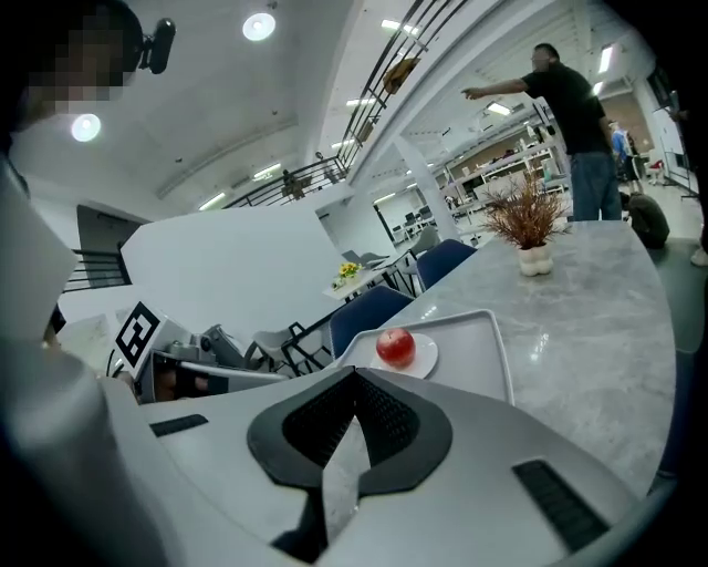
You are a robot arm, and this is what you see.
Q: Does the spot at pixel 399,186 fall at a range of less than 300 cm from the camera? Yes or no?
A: no
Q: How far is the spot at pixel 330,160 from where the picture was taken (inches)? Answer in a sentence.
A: The spot at pixel 330,160 lies at roughly 164 in from the camera.
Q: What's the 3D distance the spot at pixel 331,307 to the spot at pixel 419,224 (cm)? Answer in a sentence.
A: The estimated distance from the spot at pixel 419,224 to the spot at pixel 331,307 is 496 cm.
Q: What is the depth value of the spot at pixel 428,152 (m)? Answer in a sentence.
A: The camera is separated from the spot at pixel 428,152 by 3.61 m.
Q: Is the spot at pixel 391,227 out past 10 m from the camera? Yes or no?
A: no
